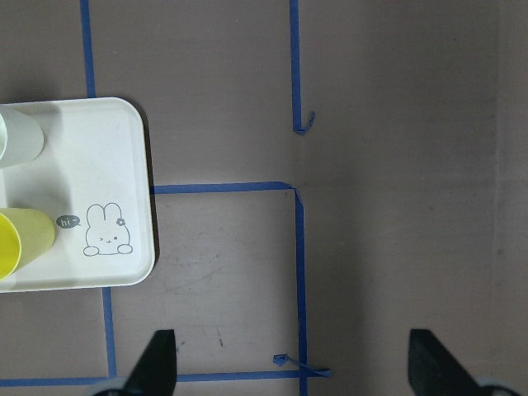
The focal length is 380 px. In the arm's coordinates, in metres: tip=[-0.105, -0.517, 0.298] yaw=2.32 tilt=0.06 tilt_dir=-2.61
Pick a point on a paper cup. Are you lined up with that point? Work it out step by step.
Paper cup: pixel (21, 132)
Where the gripper would land: (275, 233)
Offset right in the image ≈ -0.266 m
Offset up in the image ≈ 0.122 m
Image right, in the arm's axes = (cos(yaw), sin(yaw)) = (cos(2.32), sin(2.32)) = (-0.681, 0.732)
Image up, in the arm's axes = (-sin(yaw), cos(yaw)) = (-0.732, -0.681)
Move = offset right · image right + offset up · image up = -0.266 · (-0.681, 0.732) + 0.122 · (-0.732, -0.681) = (0.092, -0.278) m
New position = tip + move = (-0.105, -0.517) + (0.092, -0.278) = (-0.013, -0.795) m
Distance to move = √(0.092² + (-0.278)²) = 0.293 m
Lined up (within 0.02 m)? 0.293 ≥ 0.02, so no
